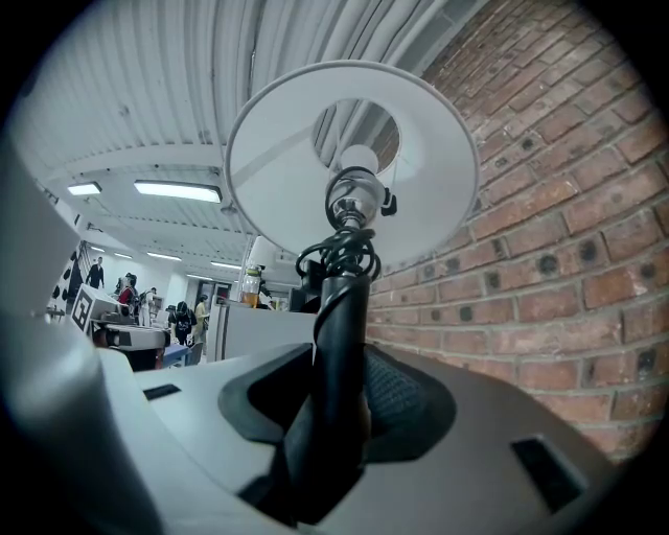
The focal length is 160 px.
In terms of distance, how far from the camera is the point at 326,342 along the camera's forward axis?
9.5 centimetres

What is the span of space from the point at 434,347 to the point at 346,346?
0.38 metres

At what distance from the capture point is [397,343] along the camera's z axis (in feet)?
1.52

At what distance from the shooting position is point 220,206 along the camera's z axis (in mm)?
2006

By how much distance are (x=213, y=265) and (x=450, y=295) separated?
509.4cm

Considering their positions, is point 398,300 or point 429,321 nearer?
point 429,321

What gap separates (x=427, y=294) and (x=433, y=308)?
45 mm

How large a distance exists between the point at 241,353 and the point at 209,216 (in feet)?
9.37

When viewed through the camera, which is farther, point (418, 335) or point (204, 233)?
point (204, 233)

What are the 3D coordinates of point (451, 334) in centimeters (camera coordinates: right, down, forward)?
(26.7, 15.5, 30.5)

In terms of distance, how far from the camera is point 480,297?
25.8cm

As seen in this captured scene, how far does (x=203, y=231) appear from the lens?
2632 mm

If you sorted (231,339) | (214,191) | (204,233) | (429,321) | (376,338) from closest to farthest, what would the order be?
(429,321)
(231,339)
(376,338)
(214,191)
(204,233)

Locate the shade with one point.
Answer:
(418, 157)

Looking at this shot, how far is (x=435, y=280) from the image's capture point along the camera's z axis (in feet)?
1.24

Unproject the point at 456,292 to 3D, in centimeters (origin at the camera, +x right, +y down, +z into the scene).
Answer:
(27.9, 5.5, 31.4)

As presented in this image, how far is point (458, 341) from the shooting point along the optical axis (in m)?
0.28

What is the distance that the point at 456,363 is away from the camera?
27.2 centimetres
